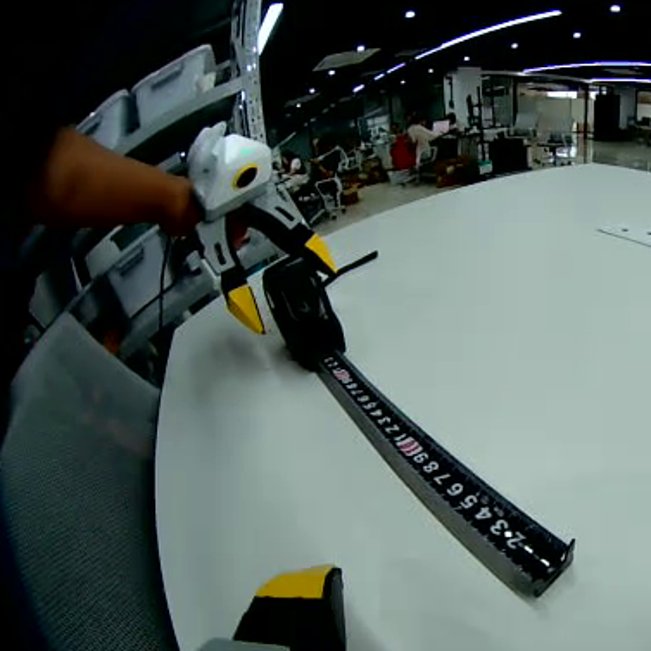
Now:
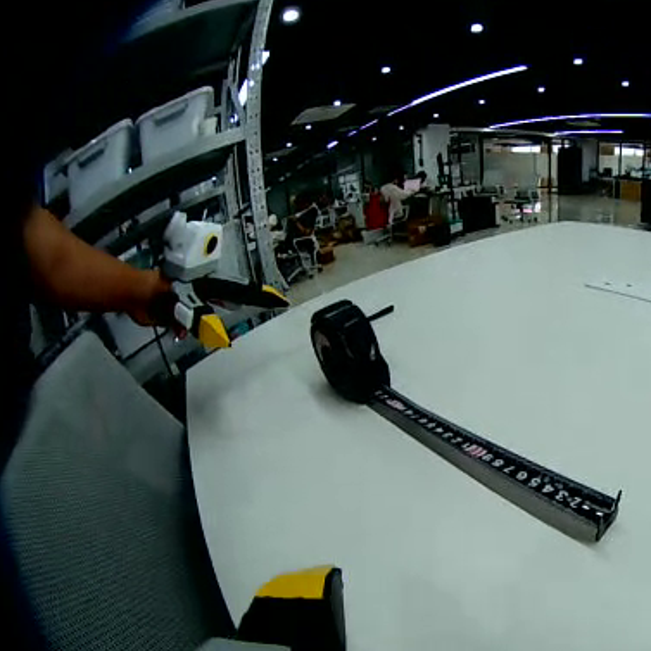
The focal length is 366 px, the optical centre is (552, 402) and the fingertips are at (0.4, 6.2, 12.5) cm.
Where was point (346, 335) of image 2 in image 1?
[289, 295]
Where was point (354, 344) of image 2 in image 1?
[303, 303]
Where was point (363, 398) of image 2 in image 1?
[313, 365]
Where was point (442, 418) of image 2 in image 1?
[385, 397]
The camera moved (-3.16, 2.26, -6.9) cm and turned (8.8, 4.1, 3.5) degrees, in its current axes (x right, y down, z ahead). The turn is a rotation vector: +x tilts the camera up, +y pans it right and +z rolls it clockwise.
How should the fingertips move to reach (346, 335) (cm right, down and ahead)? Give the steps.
Same point in image 1: (289, 295)
Lens distortion: too large to triangulate
Depth by eye ≈ 27.7 cm
Right of the camera ≈ -17.8 cm
Down from the camera ≈ -5.8 cm
Offset = (right, down, depth) − fingertips = (-17.8, -5.8, 27.7) − (0.4, 6.2, 12.5) = (-18.2, -12.0, 15.2) cm
Between the fingers? no
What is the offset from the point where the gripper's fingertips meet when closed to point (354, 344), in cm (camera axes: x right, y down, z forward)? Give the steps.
Same point in image 1: (303, 303)
Lens distortion: too large to triangulate
Depth by eye ≈ 28.4 cm
Right of the camera ≈ -17.3 cm
Down from the camera ≈ -5.1 cm
Offset = (right, down, depth) − fingertips = (-17.3, -5.1, 28.4) − (0.4, 6.2, 12.5) = (-17.7, -11.3, 15.9) cm
Between the fingers? no
